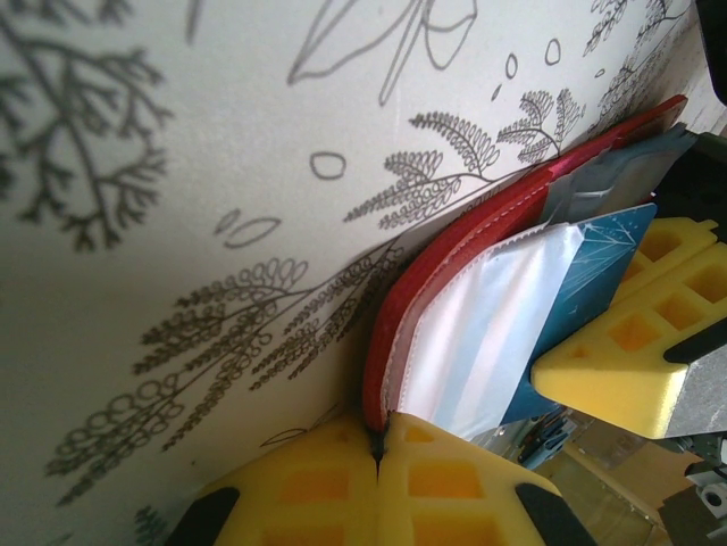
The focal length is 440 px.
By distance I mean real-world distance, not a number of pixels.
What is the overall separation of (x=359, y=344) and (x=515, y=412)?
0.095m

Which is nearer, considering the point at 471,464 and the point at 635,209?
the point at 471,464

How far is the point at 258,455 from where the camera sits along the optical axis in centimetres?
7.1

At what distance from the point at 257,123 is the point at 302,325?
3.0cm

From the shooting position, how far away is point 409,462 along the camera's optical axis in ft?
0.229

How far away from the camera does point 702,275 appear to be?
12.2 cm

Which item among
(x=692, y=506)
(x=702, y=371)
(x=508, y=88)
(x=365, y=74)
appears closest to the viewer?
(x=365, y=74)

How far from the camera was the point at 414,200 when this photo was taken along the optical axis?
0.206 feet

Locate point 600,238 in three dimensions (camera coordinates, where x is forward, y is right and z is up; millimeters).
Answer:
(111, 59, 9)

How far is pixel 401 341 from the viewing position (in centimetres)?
7.5

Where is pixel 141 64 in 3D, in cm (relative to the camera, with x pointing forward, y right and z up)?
(2.7, -1.4, 1.3)

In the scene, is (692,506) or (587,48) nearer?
(587,48)

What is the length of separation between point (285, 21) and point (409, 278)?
0.043m

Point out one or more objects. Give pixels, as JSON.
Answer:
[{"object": "see-through pocket", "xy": [489, 330]}]

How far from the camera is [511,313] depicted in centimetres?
10.8

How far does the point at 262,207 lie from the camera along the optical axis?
0.042m

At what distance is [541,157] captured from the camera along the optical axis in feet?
0.305

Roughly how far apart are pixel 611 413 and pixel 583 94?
91 mm
